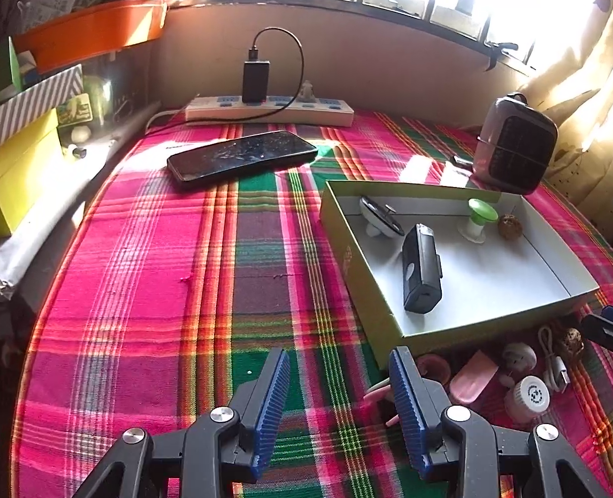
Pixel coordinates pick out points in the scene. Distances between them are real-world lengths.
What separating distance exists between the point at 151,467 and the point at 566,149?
0.90 m

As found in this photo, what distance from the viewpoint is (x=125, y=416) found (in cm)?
12.4

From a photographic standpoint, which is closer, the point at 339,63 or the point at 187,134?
the point at 187,134

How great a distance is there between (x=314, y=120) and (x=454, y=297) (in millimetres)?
343

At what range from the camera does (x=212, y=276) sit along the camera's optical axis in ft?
0.66

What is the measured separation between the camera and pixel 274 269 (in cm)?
21.3

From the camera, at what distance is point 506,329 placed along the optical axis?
6.62 inches

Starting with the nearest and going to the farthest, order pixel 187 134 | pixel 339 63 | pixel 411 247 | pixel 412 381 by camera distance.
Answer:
pixel 412 381
pixel 411 247
pixel 187 134
pixel 339 63

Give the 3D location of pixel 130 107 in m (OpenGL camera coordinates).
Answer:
(-0.318, 0.257, -0.441)

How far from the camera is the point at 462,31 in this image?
469mm

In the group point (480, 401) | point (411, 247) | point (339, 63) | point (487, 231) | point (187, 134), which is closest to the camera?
point (480, 401)

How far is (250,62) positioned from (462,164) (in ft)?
1.15

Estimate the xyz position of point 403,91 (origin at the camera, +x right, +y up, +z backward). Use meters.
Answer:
(0.192, 0.334, -0.556)

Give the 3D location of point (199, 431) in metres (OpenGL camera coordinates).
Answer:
(-0.031, -0.049, -0.070)

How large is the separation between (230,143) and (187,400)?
0.938 feet

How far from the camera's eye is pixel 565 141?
53.9 cm

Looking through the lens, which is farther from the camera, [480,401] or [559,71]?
[559,71]

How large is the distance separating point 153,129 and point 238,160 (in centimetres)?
21.3

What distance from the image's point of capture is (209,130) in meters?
0.40

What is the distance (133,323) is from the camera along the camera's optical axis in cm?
16.6

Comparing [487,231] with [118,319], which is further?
[487,231]

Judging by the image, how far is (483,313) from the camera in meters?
0.20

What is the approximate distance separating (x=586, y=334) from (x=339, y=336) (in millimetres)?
181
